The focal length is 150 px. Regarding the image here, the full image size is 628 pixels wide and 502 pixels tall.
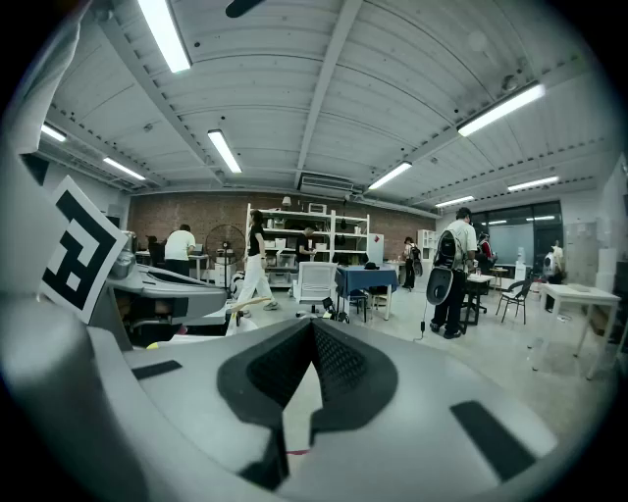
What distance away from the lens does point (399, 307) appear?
7.903 ft

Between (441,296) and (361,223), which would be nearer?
(441,296)

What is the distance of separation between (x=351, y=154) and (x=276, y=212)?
6.240ft

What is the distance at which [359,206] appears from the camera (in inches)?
157.23

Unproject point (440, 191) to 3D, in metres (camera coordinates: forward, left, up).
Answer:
(3.166, -3.350, 1.552)

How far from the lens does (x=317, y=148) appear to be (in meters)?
2.329

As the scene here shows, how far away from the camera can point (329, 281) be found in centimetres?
179.0

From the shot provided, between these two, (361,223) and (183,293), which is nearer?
(183,293)

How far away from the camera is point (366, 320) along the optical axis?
199.3cm

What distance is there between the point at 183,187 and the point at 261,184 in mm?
2282

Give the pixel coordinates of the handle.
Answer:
[240,306]

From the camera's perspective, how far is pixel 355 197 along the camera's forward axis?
3.743m

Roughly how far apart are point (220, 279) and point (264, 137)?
2936mm

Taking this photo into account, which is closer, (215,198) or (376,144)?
(376,144)

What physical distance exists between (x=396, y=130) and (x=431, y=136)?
576mm

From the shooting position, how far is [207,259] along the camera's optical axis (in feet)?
10.589

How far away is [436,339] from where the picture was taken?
1.314m

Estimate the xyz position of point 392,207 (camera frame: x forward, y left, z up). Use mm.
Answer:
(4005, -2240, 1230)
